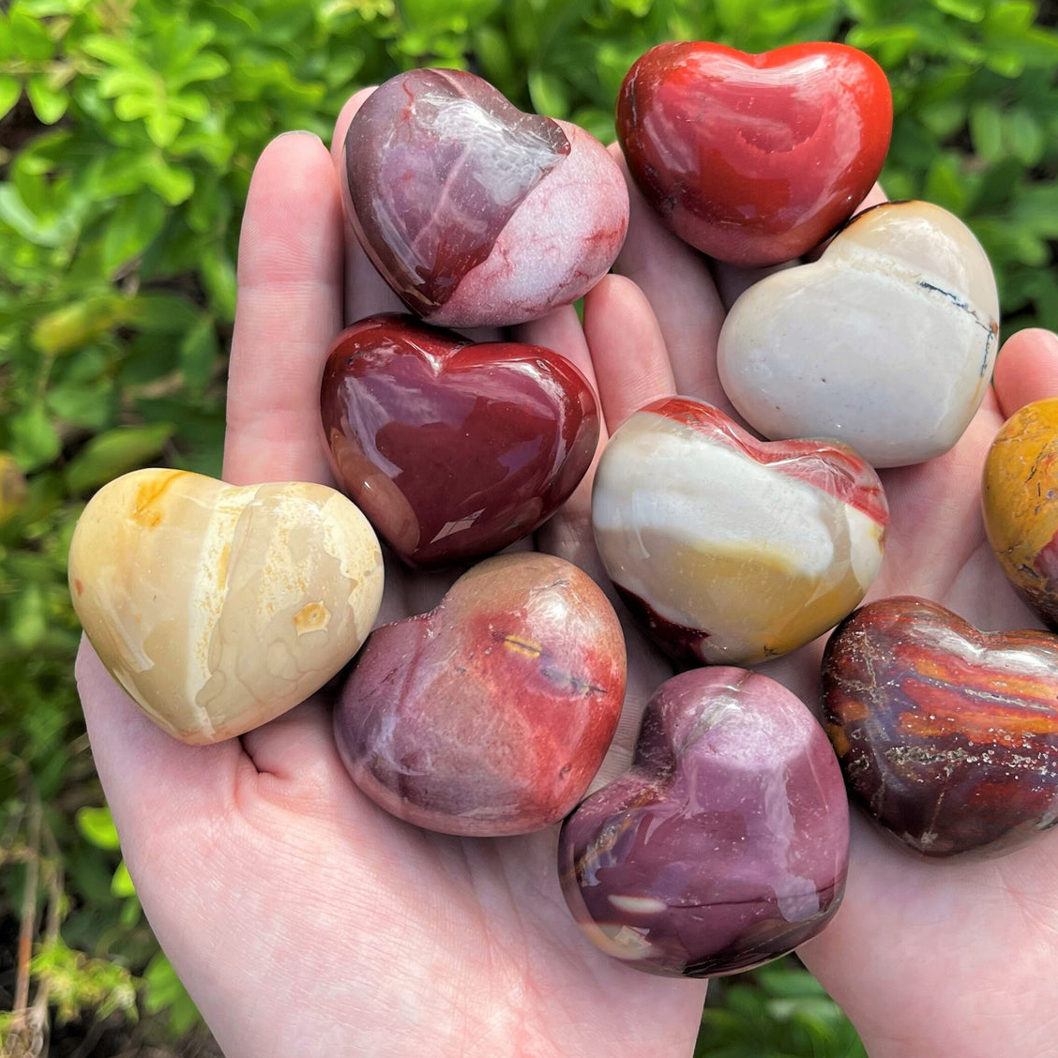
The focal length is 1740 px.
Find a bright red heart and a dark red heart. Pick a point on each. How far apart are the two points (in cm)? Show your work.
Bright red heart: at (755, 143), depth ≈ 27.4 cm
Dark red heart: at (965, 725), depth ≈ 25.6 cm
Difference across the image ≈ 9.5 cm
Depth difference = 27.4 - 25.6 = 1.8 cm
Distance = sqrt(difference across the image^2 + depth difference^2) = sqrt(9.5^2 + 1.8^2) = 9.7 cm
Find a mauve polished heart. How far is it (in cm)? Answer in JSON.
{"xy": [478, 200], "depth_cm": 26.3}
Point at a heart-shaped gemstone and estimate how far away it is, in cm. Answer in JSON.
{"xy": [223, 594], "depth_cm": 24.8}
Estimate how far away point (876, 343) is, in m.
0.28
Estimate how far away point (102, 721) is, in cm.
25.5
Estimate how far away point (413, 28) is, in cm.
29.3
